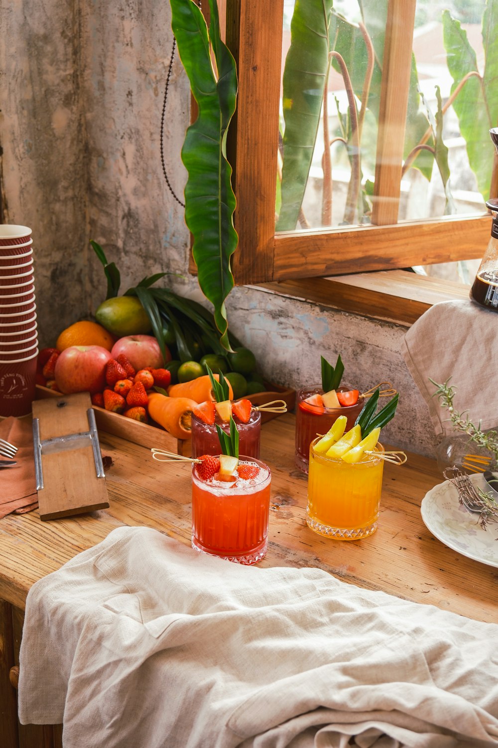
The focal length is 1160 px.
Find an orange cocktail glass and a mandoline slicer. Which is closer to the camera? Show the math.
Orange cocktail glass: pixel (231, 514), depth ≈ 125.0 cm
Mandoline slicer: pixel (67, 456), depth ≈ 142.1 cm
Depths: 125.0 < 142.1
Closer to the camera: orange cocktail glass
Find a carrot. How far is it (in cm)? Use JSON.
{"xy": [198, 389], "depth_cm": 151.4}
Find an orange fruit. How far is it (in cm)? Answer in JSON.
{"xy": [85, 336], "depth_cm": 164.4}
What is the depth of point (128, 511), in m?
1.36
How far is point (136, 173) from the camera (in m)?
1.75
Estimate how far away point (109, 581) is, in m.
1.21
